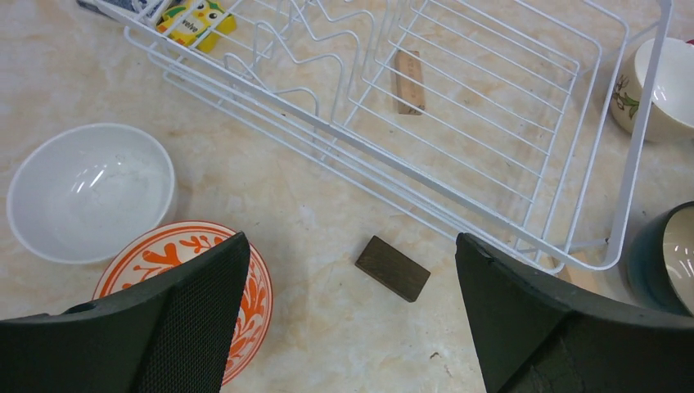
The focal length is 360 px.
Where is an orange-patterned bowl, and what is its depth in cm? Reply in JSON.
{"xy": [155, 253], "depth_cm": 25.3}
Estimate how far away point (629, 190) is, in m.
0.241
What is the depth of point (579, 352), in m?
0.067
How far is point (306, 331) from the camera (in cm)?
29.0
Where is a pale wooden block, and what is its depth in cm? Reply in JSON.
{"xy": [407, 83], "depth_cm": 37.7}
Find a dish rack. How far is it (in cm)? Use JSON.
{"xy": [639, 139], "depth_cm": 26.1}
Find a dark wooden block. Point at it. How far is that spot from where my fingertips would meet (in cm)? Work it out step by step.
Where the fingertips would meet: at (352, 242), depth ≈ 14.9 cm
Dark wooden block: at (393, 268), depth ≈ 30.4 cm
Forward = object depth − fingertip depth = 30.4 − 14.9 = 15.5 cm
Right of the fingertips ≈ 3.5 cm
Down from the fingertips ≈ 4.3 cm
Straight-line distance = √(forward² + right² + down²) = √(15.5² + 3.5² + 4.3²) = 16.5 cm
